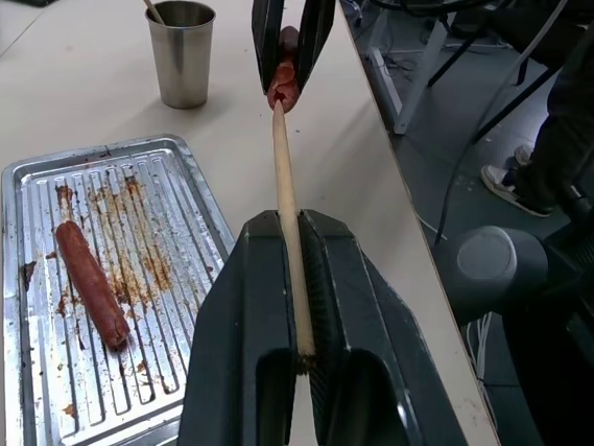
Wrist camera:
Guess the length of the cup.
roughly 101 mm
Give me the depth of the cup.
roughly 384 mm
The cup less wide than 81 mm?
yes
